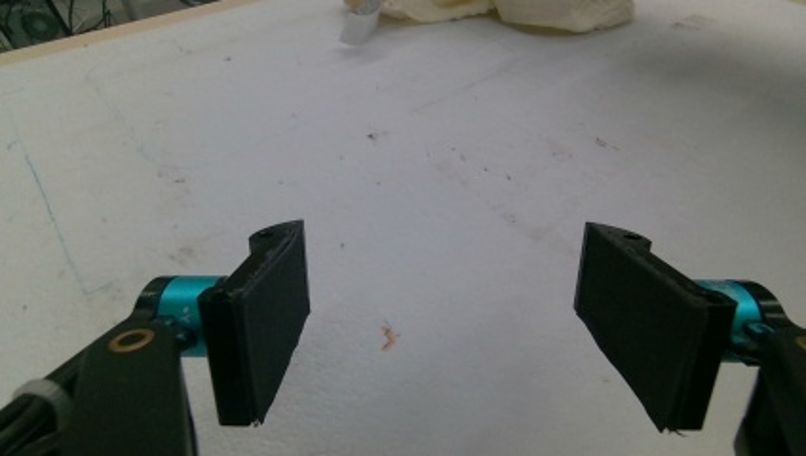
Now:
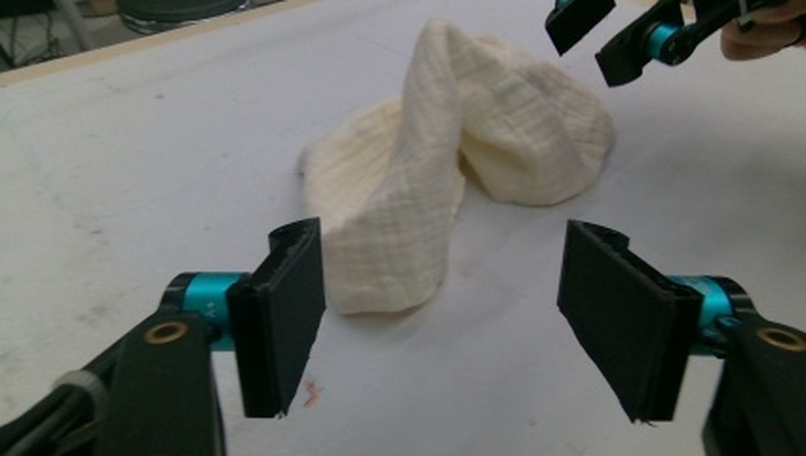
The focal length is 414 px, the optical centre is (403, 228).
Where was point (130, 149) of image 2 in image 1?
[203, 106]
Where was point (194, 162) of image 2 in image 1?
[265, 121]
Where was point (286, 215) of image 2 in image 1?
[355, 175]
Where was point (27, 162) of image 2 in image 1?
[112, 115]
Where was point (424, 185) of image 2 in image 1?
moved
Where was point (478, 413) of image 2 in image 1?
[551, 366]
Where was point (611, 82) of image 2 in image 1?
moved
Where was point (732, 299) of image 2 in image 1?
on the gripper
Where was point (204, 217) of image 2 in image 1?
[278, 172]
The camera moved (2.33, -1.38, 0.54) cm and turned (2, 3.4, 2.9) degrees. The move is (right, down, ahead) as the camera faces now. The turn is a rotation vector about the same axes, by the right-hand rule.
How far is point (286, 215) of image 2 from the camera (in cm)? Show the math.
In image 1: (355, 175)
Lens distortion: small
Without the rotation = (355, 175) rotated by (-2, -3.4, -2.9) degrees = (328, 192)
Disparity in x = 328 - 286 = 42 px
Pixels from centre = 328 - 403 = -75 px
Depth = (focal length · move right - pixels from centre · move ahead) / disparity = (414 · 2.33 - (-75) · 0.54) / 42 = (964.62 - (-40.5)) / 42 = 1005.12 / 42 = 23.9 cm
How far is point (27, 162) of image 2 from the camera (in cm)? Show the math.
In image 1: (112, 115)
Lens distortion: small
Without the rotation = (112, 115) rotated by (-2, -3.4, -2.9) degrees = (71, 142)
Disparity in x = 71 - 27 = 44 px
Pixels from centre = 71 - 403 = -332 px
Depth = (focal length · move right - pixels from centre · move ahead) / disparity = (414 · 2.33 - (-332) · 0.54) / 44 = (964.62 - (-179.28)) / 44 = 1143.9 / 44 = 26.0 cm
